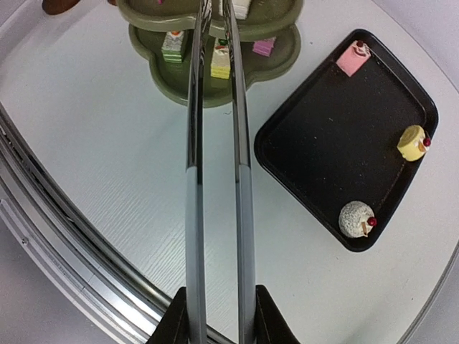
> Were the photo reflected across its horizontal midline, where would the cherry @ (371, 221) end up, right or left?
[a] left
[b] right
[b]
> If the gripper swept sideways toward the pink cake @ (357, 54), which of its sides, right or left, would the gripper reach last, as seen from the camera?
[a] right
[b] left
[a]
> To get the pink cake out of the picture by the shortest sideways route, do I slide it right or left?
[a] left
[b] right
[b]
